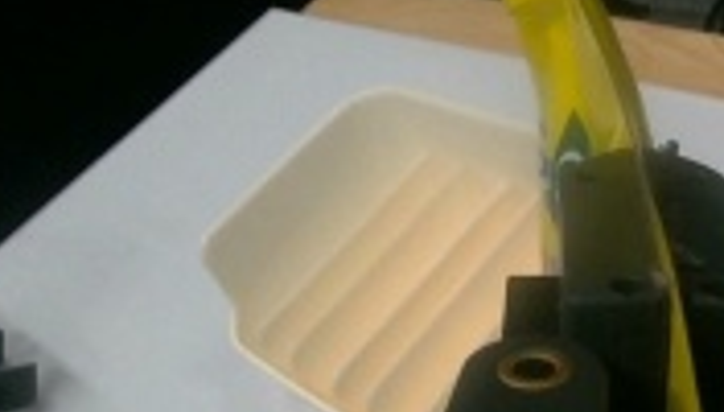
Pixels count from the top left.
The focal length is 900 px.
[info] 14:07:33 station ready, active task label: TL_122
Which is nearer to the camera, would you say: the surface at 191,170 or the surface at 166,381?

The surface at 166,381.

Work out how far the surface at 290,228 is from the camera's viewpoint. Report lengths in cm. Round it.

45 cm.

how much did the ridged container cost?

can't tell from the photo

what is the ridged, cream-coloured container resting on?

it's resting on a flat white surface.

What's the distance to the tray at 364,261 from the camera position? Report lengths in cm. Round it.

43 cm.

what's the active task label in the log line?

it's TL_122

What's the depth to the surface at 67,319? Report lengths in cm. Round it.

59 cm.

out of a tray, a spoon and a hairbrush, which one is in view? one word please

tray

